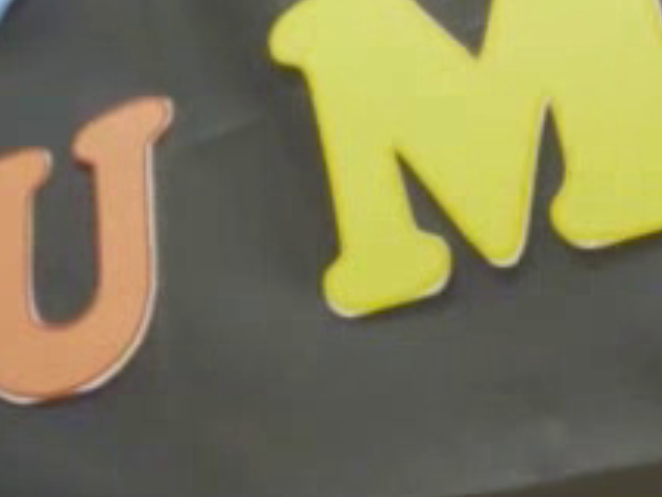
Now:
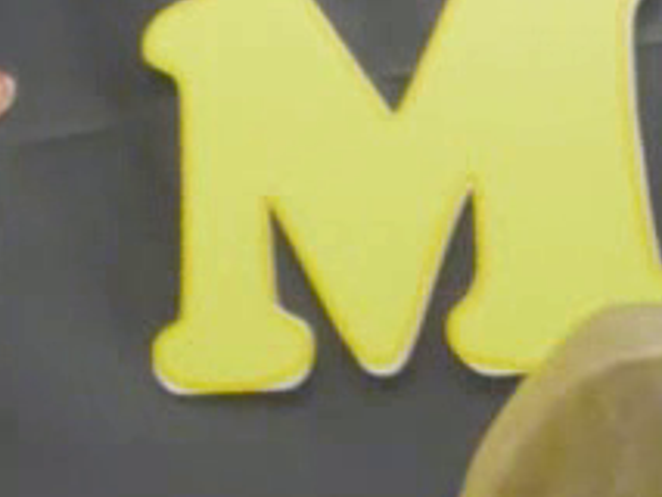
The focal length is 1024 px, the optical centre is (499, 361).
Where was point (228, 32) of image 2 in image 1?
[334, 24]
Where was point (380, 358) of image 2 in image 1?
[503, 252]
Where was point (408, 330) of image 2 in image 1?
[521, 225]
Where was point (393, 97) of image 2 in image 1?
[473, 46]
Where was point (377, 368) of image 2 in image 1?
[502, 260]
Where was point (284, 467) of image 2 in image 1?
[441, 358]
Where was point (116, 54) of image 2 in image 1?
[249, 60]
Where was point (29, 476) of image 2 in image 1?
[241, 408]
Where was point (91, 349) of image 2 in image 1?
[273, 297]
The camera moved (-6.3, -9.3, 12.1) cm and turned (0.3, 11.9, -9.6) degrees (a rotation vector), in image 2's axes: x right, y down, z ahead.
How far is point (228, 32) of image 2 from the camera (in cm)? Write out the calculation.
In image 1: (334, 24)
Lens distortion: too large to triangulate
Depth ≈ 65.8 cm
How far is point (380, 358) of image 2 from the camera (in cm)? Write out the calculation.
In image 1: (503, 252)
Lens distortion: too large to triangulate
Depth ≈ 61.2 cm
